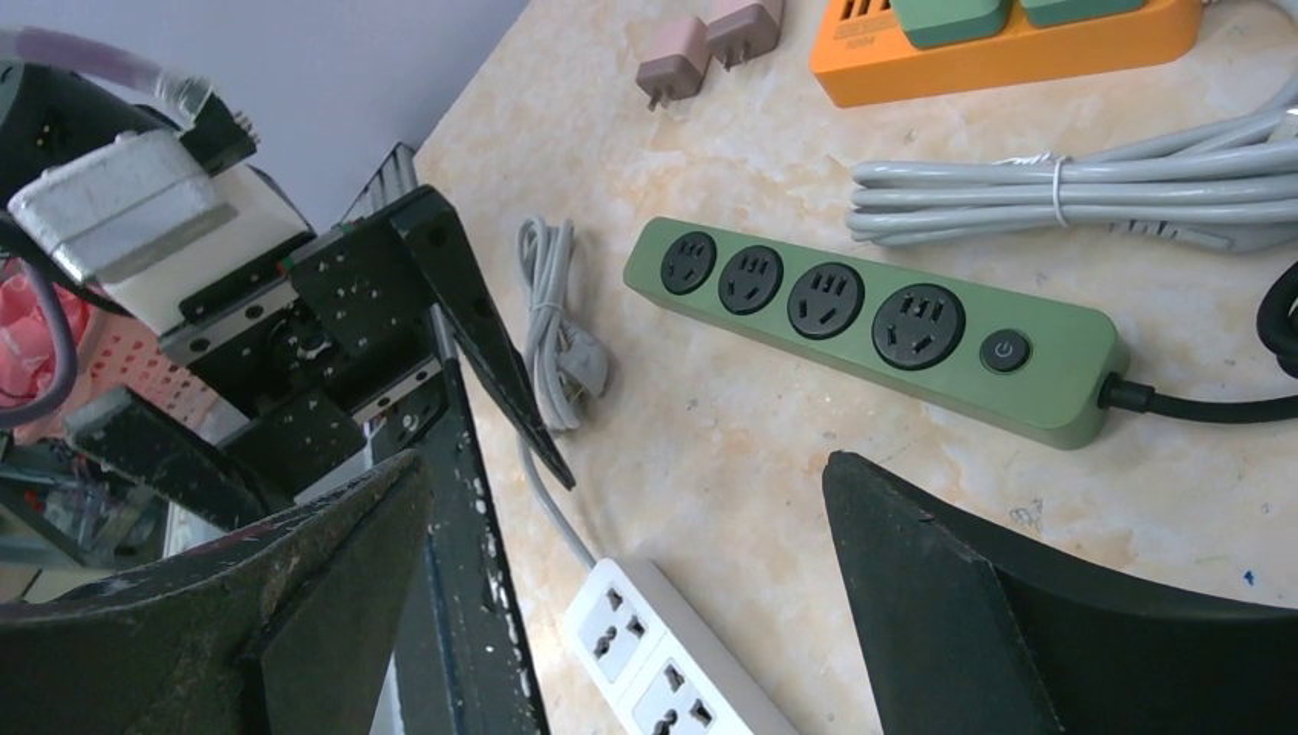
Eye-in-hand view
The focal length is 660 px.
Is the green power strip at (1007, 356) the wrong answer to 'which is more to the right in this image, the green power strip at (1007, 356) or the plug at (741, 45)?'
Answer: no
Which way, rightward or leftward in the camera's view, must the plug be slid to knock into the green power strip at (1007, 356)?
Answer: rightward
To centre the orange socket strip at (871, 69) in the shot, which way should the camera pan, right or left?
Answer: right
In a re-render with exponential distance fog, which would show weaker contrast, the green power strip at (1007, 356) or the plug?
Answer: the plug
Is a small rightward camera yaw a good way to centre the orange socket strip at (871, 69)?
Answer: yes
